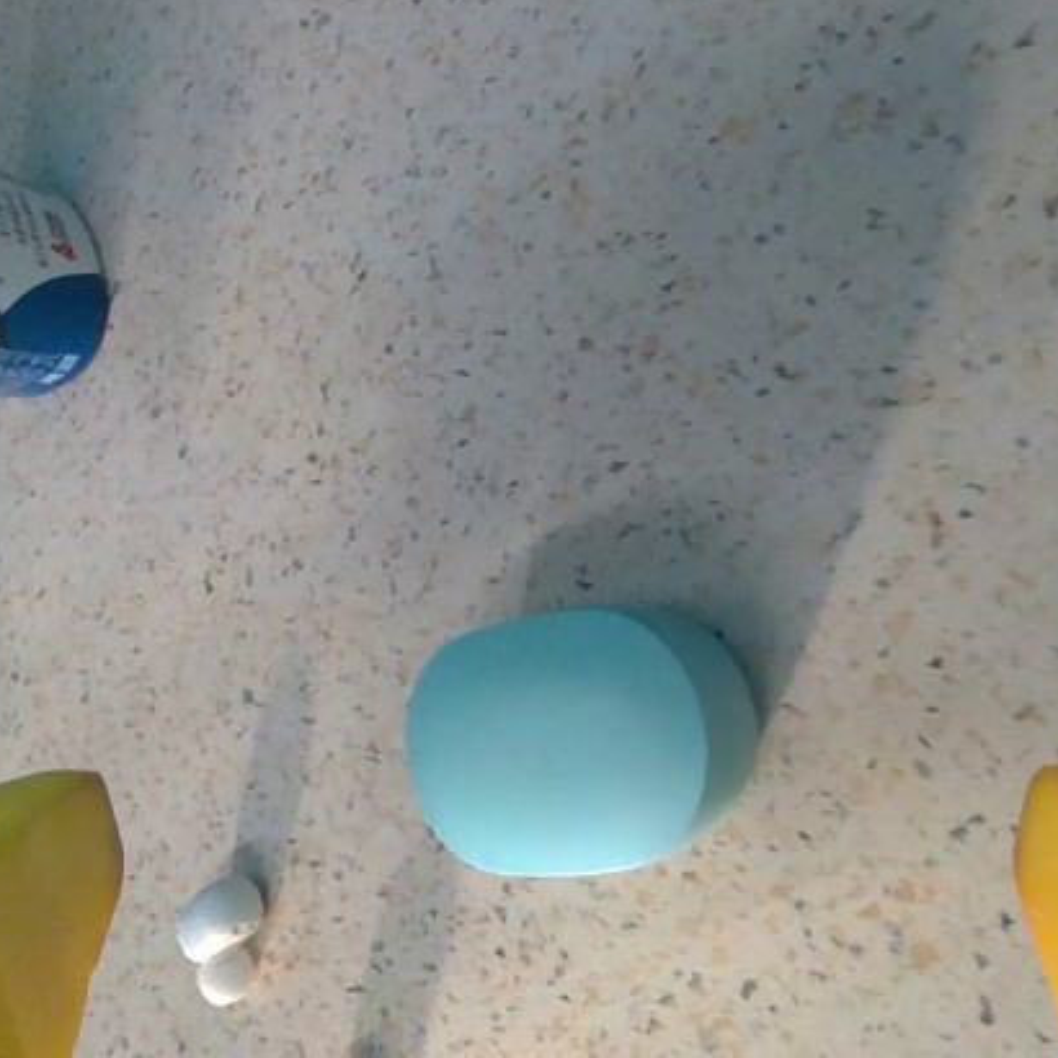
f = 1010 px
Which way the teal pebble-shaped plastic case at (581, 741) moves to reach the tiny white stemmed earbud, left or right in the image: left.
The vertical direction in the picture that takes the teal pebble-shaped plastic case at (581, 741) to the tiny white stemmed earbud is down.
